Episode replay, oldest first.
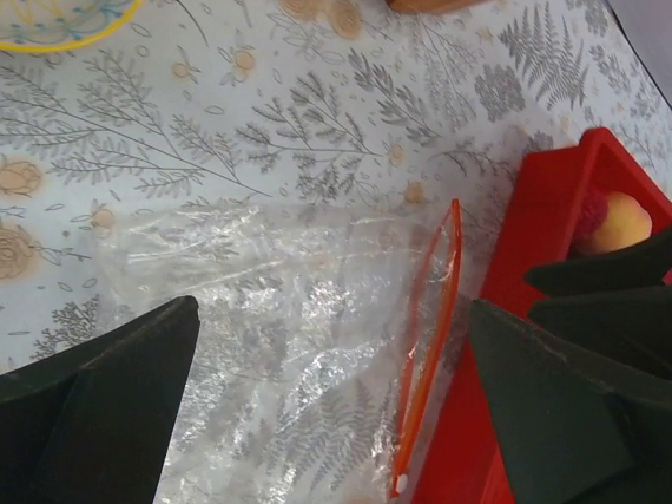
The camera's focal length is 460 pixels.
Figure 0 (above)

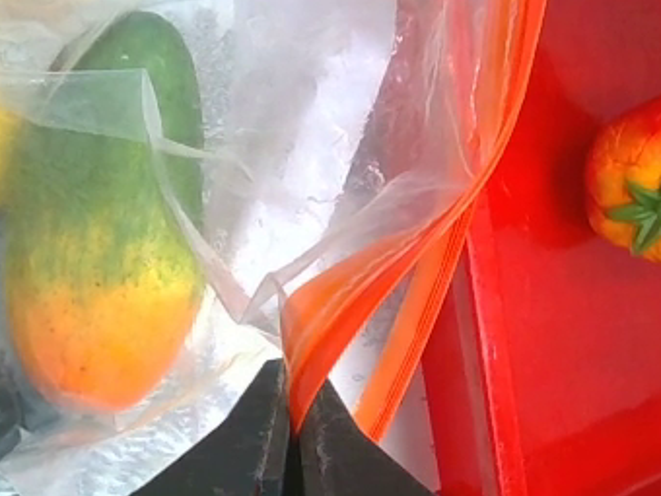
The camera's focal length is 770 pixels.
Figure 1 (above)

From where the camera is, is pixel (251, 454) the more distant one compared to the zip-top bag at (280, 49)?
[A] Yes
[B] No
B
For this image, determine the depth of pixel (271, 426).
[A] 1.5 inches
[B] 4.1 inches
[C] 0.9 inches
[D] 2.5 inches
B
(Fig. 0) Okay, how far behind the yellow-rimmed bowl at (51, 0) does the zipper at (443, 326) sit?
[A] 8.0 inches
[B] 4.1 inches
A
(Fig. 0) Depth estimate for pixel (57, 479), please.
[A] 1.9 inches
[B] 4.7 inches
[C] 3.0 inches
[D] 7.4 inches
C
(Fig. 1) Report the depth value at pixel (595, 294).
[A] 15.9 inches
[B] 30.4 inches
A
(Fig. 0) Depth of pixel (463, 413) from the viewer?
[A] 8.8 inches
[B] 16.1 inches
B
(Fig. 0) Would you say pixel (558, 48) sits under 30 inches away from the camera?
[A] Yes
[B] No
A
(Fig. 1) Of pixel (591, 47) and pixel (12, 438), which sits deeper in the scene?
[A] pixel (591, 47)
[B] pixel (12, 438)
A
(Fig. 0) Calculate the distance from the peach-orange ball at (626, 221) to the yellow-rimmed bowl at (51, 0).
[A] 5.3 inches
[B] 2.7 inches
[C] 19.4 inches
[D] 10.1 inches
C
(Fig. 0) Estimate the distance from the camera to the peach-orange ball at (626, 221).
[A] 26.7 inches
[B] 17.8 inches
B
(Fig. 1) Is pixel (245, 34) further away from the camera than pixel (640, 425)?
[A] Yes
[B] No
B
